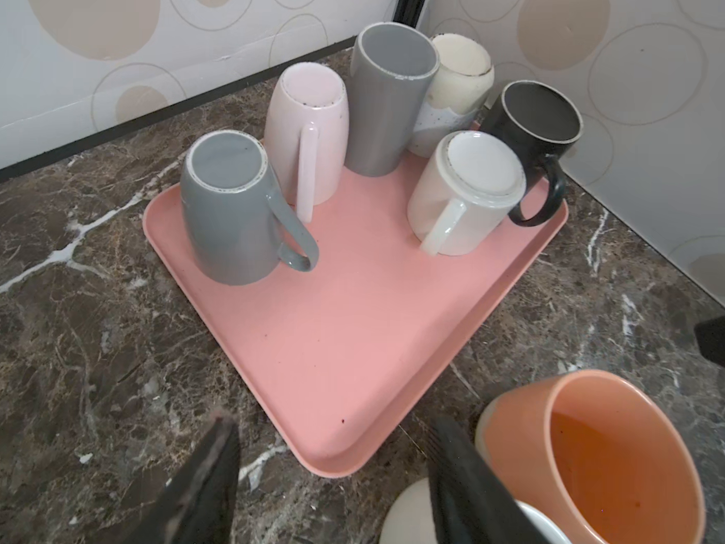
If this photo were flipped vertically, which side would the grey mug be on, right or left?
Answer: left
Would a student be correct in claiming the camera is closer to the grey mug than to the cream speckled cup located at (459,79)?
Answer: yes
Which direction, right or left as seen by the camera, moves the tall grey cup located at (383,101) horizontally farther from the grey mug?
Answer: right
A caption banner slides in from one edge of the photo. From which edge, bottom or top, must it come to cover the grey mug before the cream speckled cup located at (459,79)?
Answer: bottom
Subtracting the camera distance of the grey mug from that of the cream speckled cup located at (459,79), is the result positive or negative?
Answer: positive
